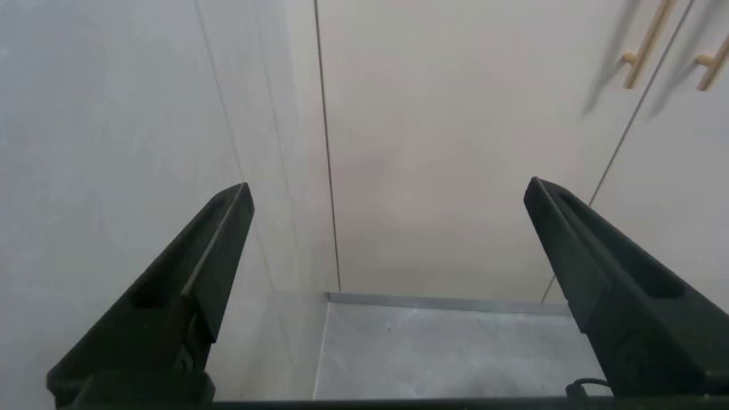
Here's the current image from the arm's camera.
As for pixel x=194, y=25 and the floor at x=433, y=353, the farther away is the floor at x=433, y=353.
